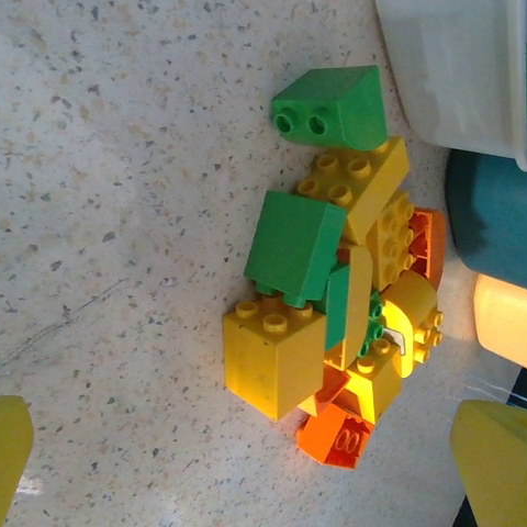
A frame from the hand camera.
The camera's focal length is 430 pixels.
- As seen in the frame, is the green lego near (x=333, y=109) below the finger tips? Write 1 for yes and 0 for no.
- 0
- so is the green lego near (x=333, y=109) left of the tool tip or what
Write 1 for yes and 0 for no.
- 0
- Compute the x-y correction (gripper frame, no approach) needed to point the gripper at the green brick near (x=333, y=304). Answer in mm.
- right: 40 mm, down: 26 mm
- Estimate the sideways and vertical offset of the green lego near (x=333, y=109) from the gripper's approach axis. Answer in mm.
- right: 32 mm, up: 53 mm
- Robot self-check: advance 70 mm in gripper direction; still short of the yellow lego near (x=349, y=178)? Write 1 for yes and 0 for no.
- 1
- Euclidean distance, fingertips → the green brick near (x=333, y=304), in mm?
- approximately 100 mm
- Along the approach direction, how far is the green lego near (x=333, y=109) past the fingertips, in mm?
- approximately 93 mm
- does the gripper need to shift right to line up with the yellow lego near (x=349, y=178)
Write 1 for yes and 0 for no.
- 1
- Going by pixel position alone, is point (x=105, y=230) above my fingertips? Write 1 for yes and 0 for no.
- 1
